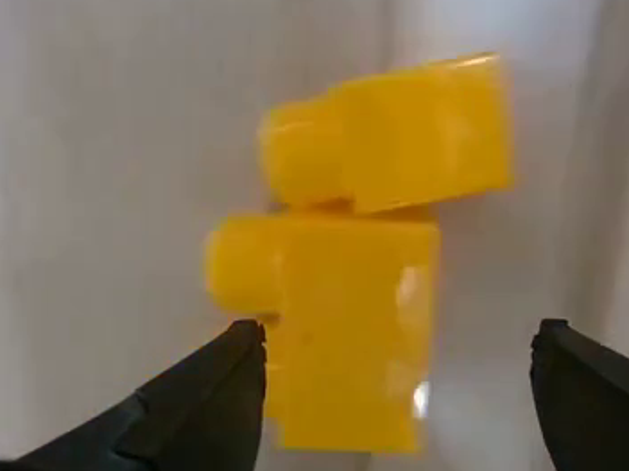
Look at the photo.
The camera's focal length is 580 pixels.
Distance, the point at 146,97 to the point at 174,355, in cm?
7.9cm
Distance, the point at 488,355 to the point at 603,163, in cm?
6.6cm
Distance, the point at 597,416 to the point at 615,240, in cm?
10.1cm
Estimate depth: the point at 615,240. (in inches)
6.5in
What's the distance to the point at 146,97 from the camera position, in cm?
16.4cm
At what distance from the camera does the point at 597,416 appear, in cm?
7.9cm
